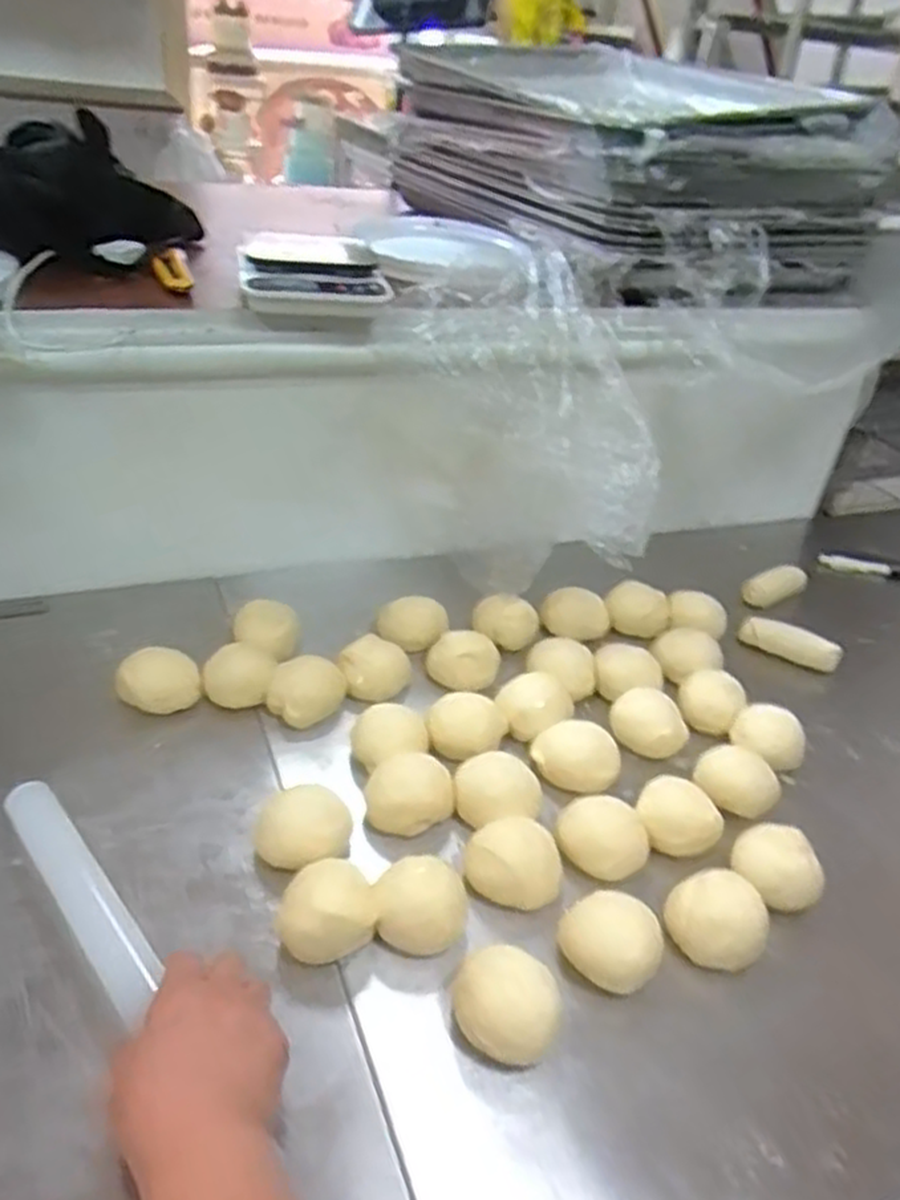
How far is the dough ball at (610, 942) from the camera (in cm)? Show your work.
Endpoints: (556, 942), (664, 942)
True size ≈ 7.0 cm
Size in the image = 664 - 556 = 108 px
Focal length ≈ 870 px
Distance from the camera = focal length * true size / size in the image = 870 * 7.0 / 108 = 56.4 cm
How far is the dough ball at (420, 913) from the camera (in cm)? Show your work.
Endpoints: (421, 855), (421, 958)
True size ≈ 6.7 cm
Size in the image = 958 - 855 = 103 px
Distance from the camera = focal length * true size / size in the image = 870 * 6.7 / 103 = 56.6 cm
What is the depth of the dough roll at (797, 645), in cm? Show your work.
Endpoints: (740, 625), (840, 663)
True size ≈ 11.0 cm
Size in the image = sqrt((840 - 740)^2 + (663 - 625)^2) = 107 px
Distance from the camera = focal length * true size / size in the image = 870 * 11.0 / 107 = 89.4 cm
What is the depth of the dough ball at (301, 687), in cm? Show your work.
Endpoints: (266, 693), (346, 692)
True size ≈ 6.8 cm
Size in the image = sqrt((346 - 266)^2 + (693 - 692)^2) = 80 px
Distance from the camera = focal length * true size / size in the image = 870 * 6.8 / 80 = 74.0 cm
